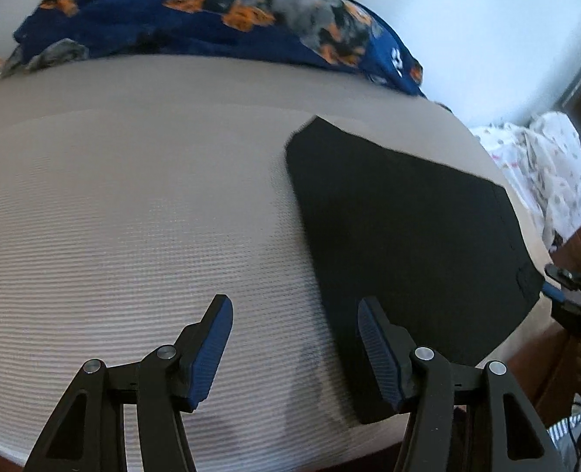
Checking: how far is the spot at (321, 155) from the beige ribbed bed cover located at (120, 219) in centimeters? That's roughly 17.7 centimetres.
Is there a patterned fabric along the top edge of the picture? Yes
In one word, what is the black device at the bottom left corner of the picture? Gripper
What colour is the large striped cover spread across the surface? Beige
